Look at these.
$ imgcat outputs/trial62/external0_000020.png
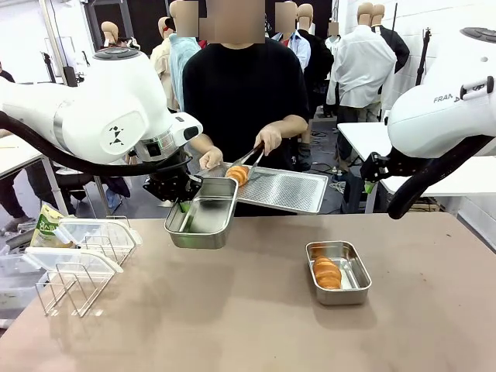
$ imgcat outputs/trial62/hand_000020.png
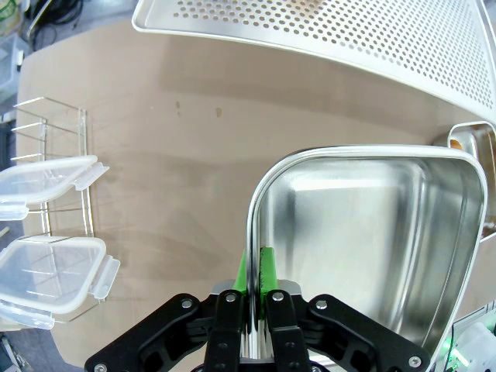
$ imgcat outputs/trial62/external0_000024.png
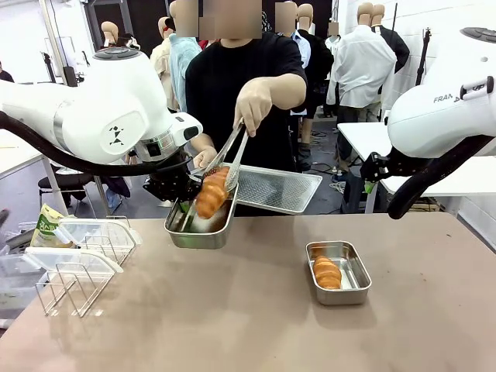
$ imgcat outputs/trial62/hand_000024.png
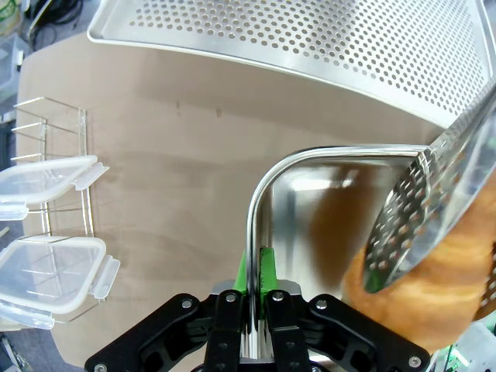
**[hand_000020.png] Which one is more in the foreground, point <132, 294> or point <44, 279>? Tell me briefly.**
Looks like point <44, 279>.

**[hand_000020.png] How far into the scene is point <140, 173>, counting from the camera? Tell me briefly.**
It's about 0.374 m away.

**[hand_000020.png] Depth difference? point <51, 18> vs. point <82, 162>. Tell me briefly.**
0.882 m.

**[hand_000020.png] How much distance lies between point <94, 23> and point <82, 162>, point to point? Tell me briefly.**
That's roughly 1.417 m.

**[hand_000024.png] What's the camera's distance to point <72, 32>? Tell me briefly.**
About 1.226 m.

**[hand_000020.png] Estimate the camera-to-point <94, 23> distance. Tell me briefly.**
1.219 m from the camera.

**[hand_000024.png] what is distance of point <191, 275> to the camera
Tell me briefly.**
Point <191, 275> sits about 0.377 m away.

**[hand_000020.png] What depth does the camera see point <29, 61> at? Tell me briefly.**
The depth is 0.372 m.

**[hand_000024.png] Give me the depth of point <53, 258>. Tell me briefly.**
The depth is 0.322 m.

